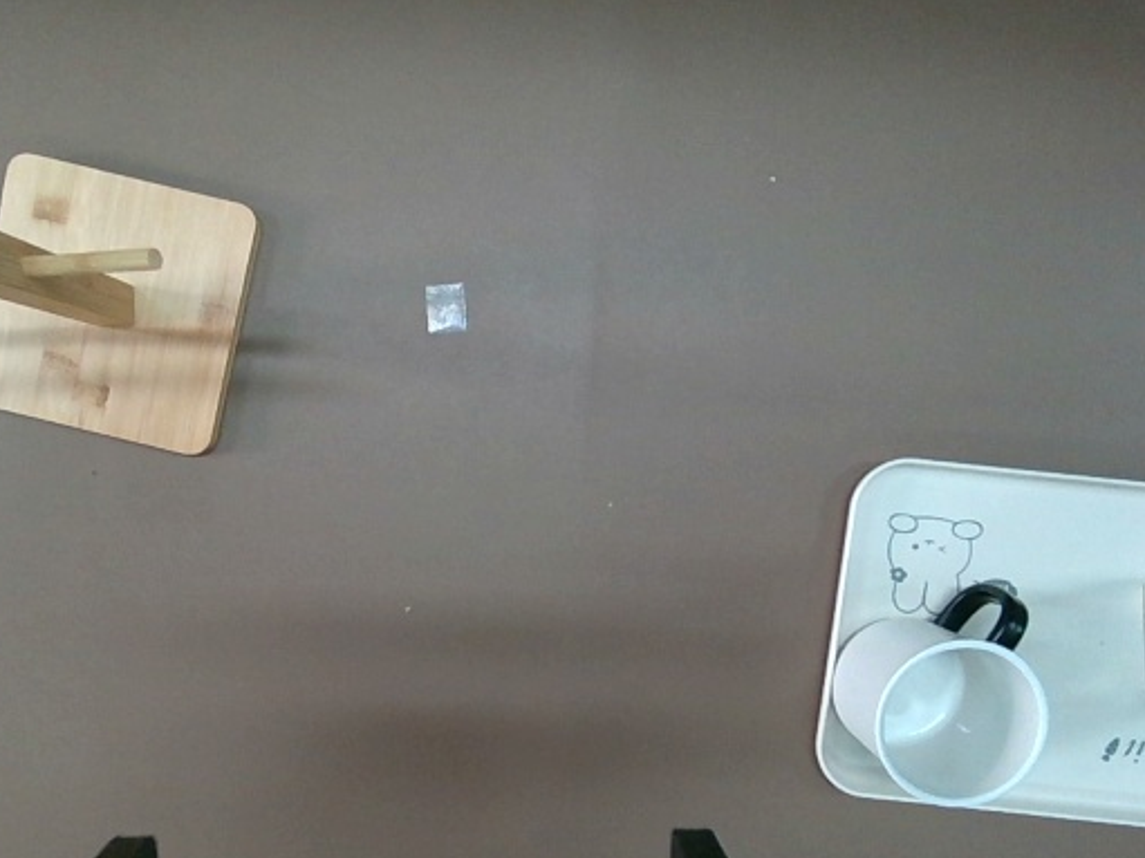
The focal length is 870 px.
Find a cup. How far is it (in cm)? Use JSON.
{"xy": [948, 706], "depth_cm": 55.7}
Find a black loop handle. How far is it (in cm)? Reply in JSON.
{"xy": [973, 599], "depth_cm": 52.7}
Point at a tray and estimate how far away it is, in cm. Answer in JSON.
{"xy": [1078, 543], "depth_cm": 54.4}
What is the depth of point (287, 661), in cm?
56.8
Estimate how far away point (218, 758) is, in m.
0.576
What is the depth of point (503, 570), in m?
0.559
